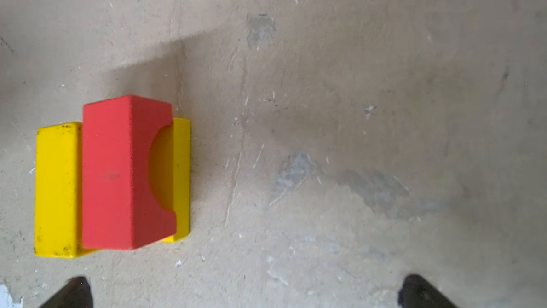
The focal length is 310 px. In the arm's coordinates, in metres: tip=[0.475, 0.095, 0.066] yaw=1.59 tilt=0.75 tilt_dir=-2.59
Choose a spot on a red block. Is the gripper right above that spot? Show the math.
Red block: pixel (127, 219)
Where the gripper would land: (290, 253)
Offset right in the picture ≈ -0.057 m
Offset up in the picture ≈ 0.017 m
Picture right, in the arm's axes = (cos(yaw), sin(yaw)) = (cos(1.59), sin(1.59)) = (-0.019, 1.000)
Picture up, in the arm's axes = (-sin(yaw), cos(yaw)) = (-1.000, -0.019)
Move = offset right × picture right + offset up × picture up = -0.057 × (-0.019, 1.000) + 0.017 × (-1.000, -0.019) = (-0.016, -0.057) m
Target = tip + move = (0.475, 0.095) + (-0.016, -0.057) = (0.459, 0.038) m
Distance to move = √((-0.016)² + (-0.057)²) = 0.059 m
Lined up (within 0.02 m)? 0.059 ≥ 0.02, so no
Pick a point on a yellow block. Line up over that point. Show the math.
Yellow block: pixel (59, 141)
Where the gripper would land: (290, 253)
Offset right in the picture ≈ -0.101 m
Offset up in the picture ≈ 0.049 m
Picture right, in the arm's axes = (cos(yaw), sin(yaw)) = (cos(1.59), sin(1.59)) = (-0.019, 1.000)
Picture up, in the arm's axes = (-sin(yaw), cos(yaw)) = (-1.000, -0.019)
Move = offset right × picture right + offset up × picture up = -0.101 × (-0.019, 1.000) + 0.049 × (-1.000, -0.019) = (-0.047, -0.102) m
Target = tip + move = (0.475, 0.095) + (-0.047, -0.102) = (0.428, -0.007) m
Distance to move = √((-0.047)² + (-0.102)²) = 0.112 m
Lined up already (within 0.02 m)? 0.112 ≥ 0.02, so no
